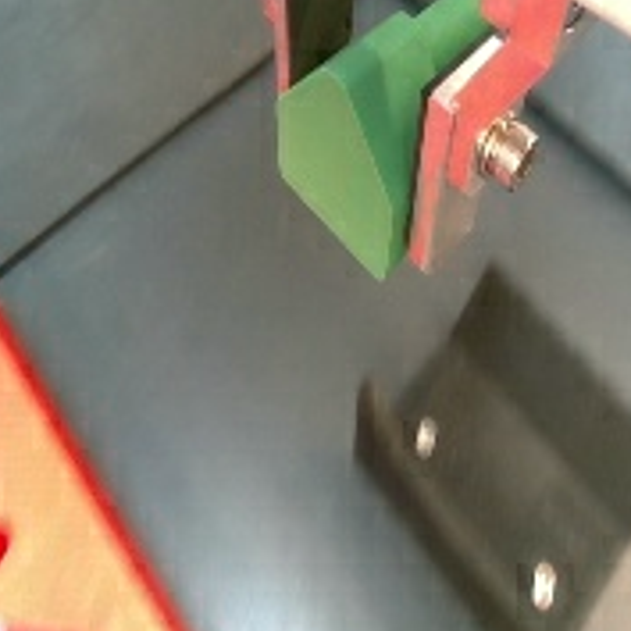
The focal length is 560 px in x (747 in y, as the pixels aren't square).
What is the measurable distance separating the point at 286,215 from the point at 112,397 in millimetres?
133

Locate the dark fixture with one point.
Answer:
(532, 483)

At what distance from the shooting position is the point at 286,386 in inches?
12.48

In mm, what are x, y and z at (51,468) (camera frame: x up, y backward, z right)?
(-51, -252, -116)

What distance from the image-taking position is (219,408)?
0.314 m

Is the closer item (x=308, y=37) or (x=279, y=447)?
(x=308, y=37)

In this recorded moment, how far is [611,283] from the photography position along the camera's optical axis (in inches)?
13.15

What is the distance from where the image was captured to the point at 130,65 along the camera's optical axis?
0.359 meters

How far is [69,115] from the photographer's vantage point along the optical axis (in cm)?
34.7

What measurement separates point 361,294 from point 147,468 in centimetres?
14.1

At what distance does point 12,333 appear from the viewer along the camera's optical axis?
0.322 metres

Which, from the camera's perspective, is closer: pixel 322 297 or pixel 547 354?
pixel 547 354

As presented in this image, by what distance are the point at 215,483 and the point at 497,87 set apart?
233 mm

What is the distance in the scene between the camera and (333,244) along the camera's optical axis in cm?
35.0

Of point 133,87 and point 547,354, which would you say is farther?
point 133,87

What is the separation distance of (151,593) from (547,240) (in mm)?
270

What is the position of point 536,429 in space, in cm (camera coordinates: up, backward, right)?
(-4.5, -29.4, 11.8)

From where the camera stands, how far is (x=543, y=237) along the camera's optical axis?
348 millimetres

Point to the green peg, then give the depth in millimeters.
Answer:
(361,137), 128 millimeters

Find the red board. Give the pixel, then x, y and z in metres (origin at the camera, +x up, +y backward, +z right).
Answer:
(16, 536), at (-0.070, -0.242, -0.126)
